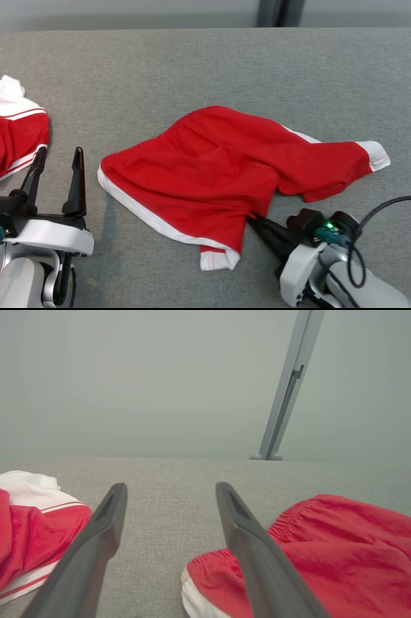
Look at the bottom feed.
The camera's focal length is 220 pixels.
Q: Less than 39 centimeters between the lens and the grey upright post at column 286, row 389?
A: no
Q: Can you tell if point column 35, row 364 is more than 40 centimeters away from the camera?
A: yes
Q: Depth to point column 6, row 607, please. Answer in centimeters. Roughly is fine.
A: Around 14 centimeters.
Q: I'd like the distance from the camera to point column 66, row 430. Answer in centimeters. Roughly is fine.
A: 59 centimeters.
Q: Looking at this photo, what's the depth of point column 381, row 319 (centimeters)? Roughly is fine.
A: It's about 61 centimeters away.
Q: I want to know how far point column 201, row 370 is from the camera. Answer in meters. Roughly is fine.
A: The camera is 0.59 meters from point column 201, row 370.
